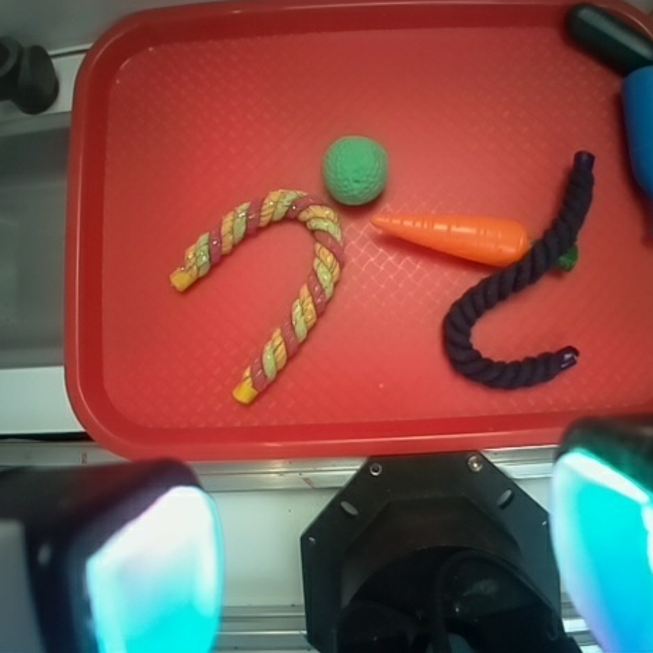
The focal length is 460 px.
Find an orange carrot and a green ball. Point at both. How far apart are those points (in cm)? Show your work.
Orange carrot: pixel (457, 234), depth ≈ 26.9 cm
Green ball: pixel (354, 171), depth ≈ 26.8 cm
Gap in the image plane ≈ 7.1 cm
Depth gap = 26.9 − 26.8 = 0.1 cm
Total distance = √(gap in the image plane² + depth gap²) = √(7.1² + 0.1²) = 7.1 cm
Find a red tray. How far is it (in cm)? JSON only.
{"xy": [120, 66], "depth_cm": 29.1}
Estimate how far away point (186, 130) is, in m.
0.290
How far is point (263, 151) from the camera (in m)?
0.290
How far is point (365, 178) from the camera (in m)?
0.269
